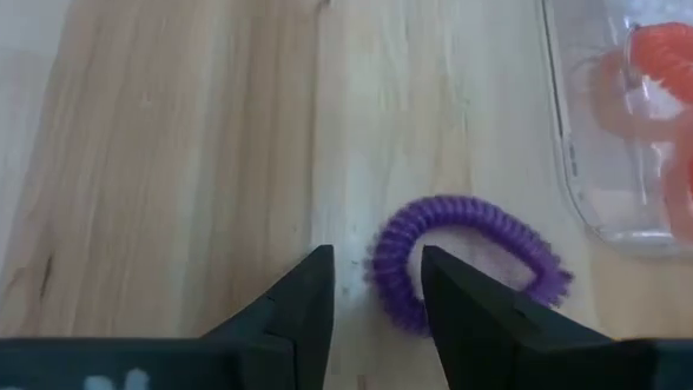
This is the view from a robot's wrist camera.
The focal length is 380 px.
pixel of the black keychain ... no black keychain visible
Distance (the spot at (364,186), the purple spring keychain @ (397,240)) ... 1.9 cm
